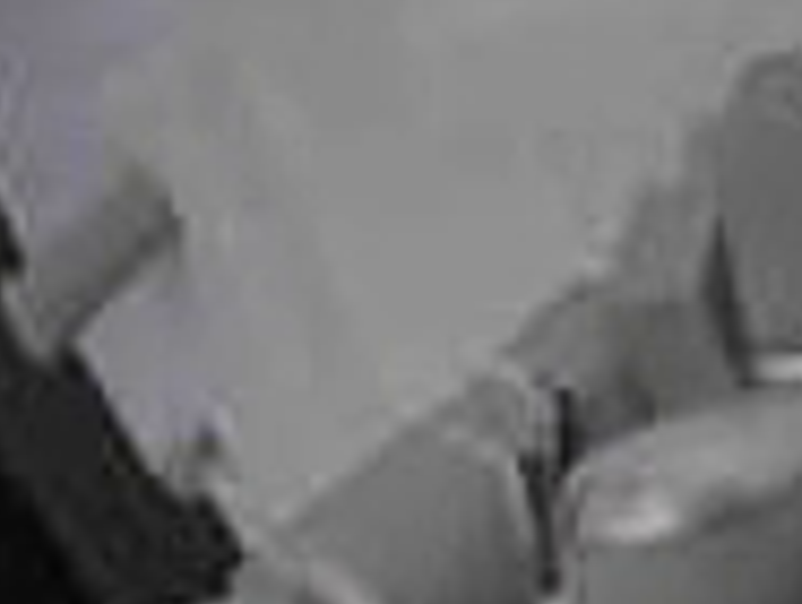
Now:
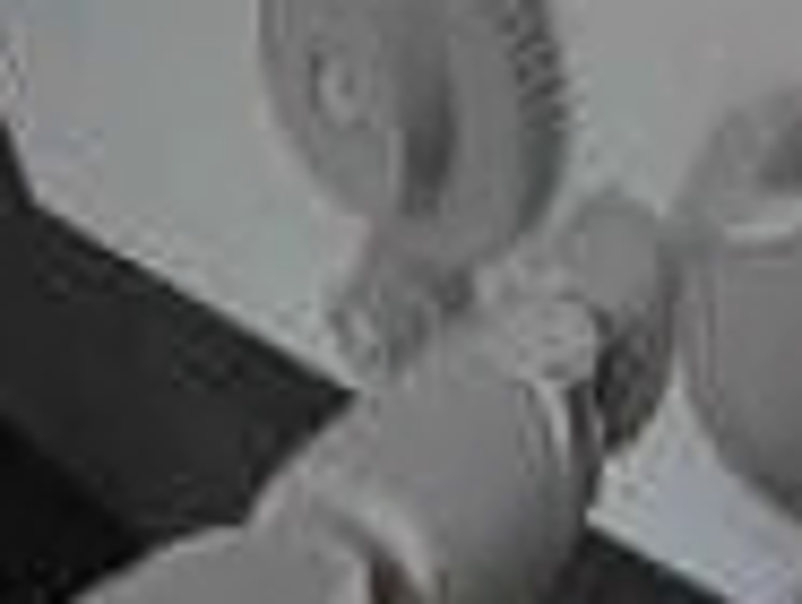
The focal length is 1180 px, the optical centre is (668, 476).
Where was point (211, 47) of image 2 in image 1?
out of view
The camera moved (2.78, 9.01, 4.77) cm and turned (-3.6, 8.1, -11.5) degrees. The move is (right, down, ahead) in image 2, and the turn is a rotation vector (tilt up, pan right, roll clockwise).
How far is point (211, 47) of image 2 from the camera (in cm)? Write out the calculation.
Same point in image 1: out of view, so can't triangulate
Depth by eye ≈ 22.7 cm
